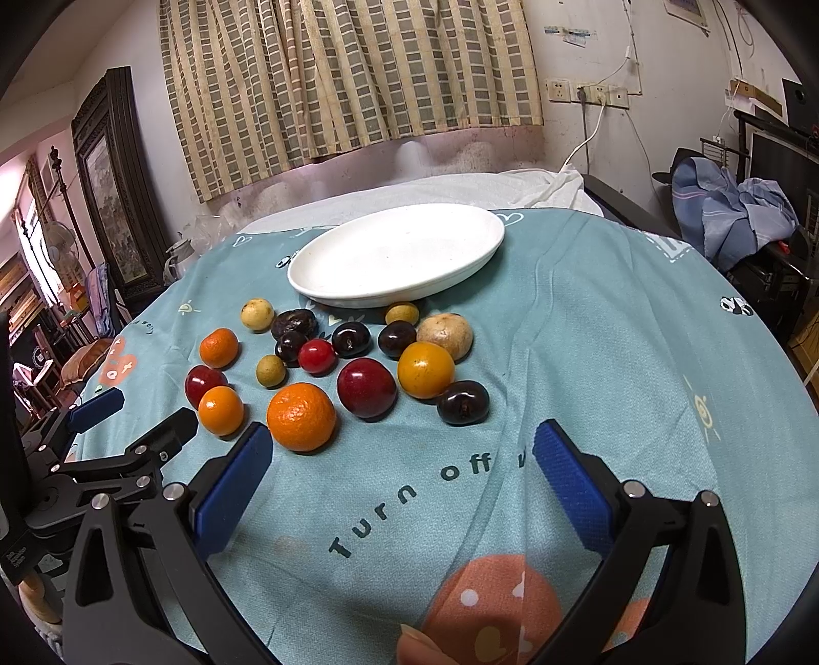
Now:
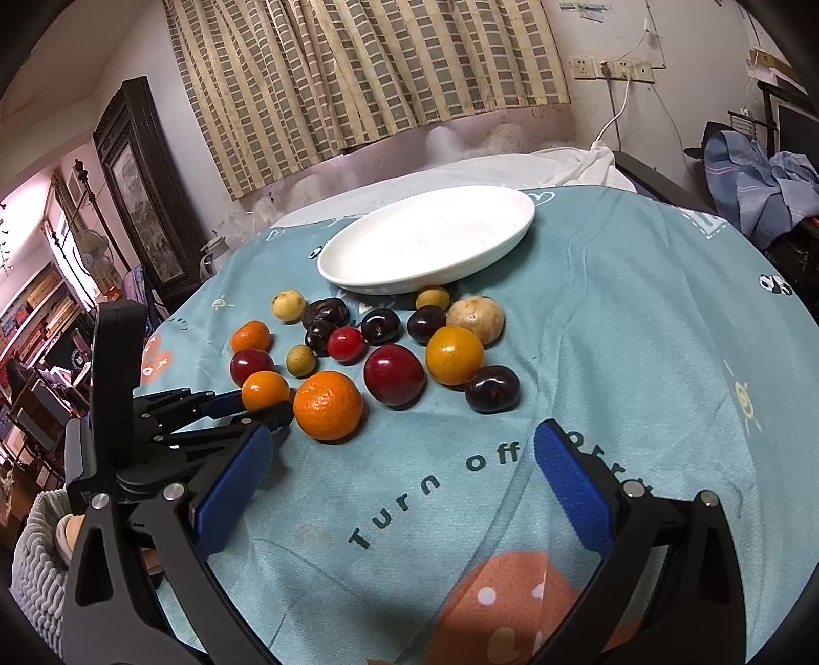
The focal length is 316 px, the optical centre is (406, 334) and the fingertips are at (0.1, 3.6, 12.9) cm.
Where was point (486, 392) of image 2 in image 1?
[458, 405]
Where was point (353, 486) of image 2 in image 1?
[330, 496]
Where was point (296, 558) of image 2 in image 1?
[276, 570]
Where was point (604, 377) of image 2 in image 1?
[568, 390]
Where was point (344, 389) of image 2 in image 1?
[318, 400]
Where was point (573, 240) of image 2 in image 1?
[540, 261]
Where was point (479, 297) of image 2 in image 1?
[449, 315]
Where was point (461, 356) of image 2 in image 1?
[433, 371]
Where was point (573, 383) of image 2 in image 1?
[539, 397]
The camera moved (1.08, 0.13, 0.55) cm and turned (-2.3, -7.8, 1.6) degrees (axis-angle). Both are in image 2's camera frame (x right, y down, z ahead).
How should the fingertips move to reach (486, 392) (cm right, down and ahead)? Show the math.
Match in image 1: (458, 405)
Lens distortion: too large to triangulate
Depth ≈ 16.7 cm
Right of the camera ≈ 4.4 cm
Down from the camera ≈ 3.2 cm
Offset = (right, down, depth) − fingertips = (4.4, 3.2, 16.7) − (0.1, 3.6, 12.9) = (4.3, -0.4, 3.8) cm
Would the fingertips close on that exact spot? no
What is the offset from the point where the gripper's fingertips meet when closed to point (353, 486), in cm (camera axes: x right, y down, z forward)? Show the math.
Match in image 1: (330, 496)
Lens distortion: too large to triangulate
Depth ≈ 15.9 cm
Right of the camera ≈ -2.9 cm
Down from the camera ≈ 8.4 cm
Offset = (right, down, depth) − fingertips = (-2.9, 8.4, 15.9) − (0.1, 3.6, 12.9) = (-3.0, 4.8, 3.0) cm
Would the fingertips close on that exact spot? no
